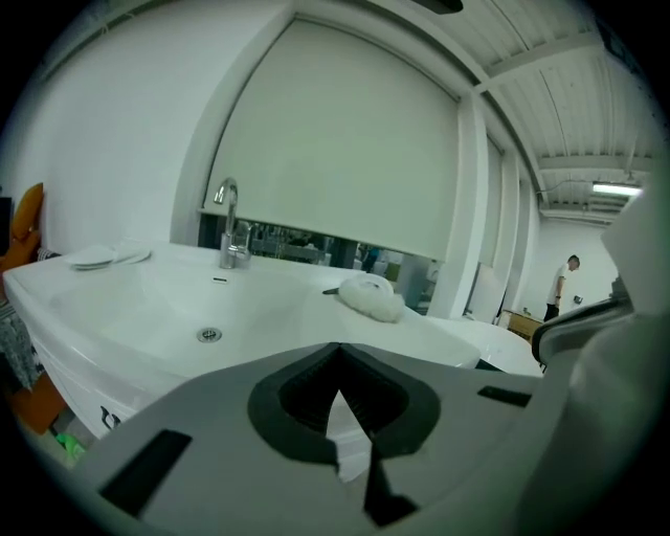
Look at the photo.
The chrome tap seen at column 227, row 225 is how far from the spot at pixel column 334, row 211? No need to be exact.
Around 48 centimeters.
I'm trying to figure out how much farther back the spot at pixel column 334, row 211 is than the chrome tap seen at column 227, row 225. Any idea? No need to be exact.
Roughly 34 centimeters.
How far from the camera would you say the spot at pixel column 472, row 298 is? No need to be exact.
It's about 158 centimeters away.
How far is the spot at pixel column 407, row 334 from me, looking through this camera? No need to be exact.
Approximately 29 centimeters.
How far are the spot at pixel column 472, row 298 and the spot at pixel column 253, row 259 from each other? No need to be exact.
Looks like 228 centimeters.
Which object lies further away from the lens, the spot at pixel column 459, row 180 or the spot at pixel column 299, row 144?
The spot at pixel column 459, row 180 is more distant.
